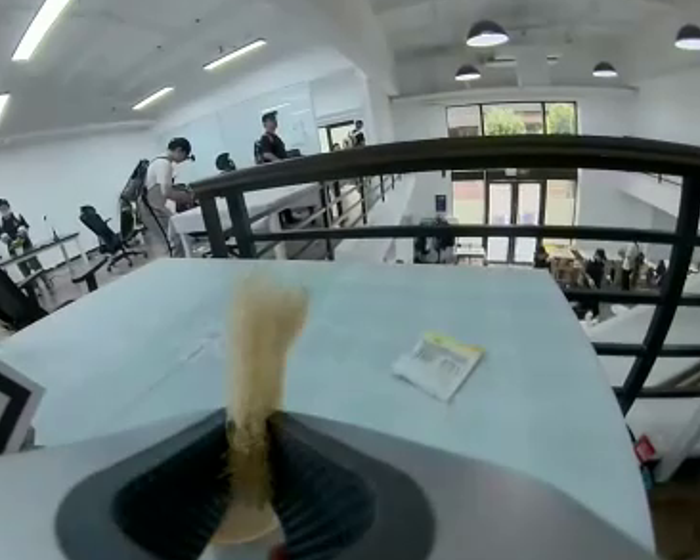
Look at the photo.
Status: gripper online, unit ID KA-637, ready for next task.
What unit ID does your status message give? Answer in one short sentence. The unit ID is KA-637.
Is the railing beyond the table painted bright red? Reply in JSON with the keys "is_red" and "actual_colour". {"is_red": false, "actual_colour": "black"}
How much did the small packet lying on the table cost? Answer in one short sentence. I can't tell its price from the photo.
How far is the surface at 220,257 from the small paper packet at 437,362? about 95 centimetres
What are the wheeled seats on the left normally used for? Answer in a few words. Sitting at a desk
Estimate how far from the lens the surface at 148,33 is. about 268 centimetres
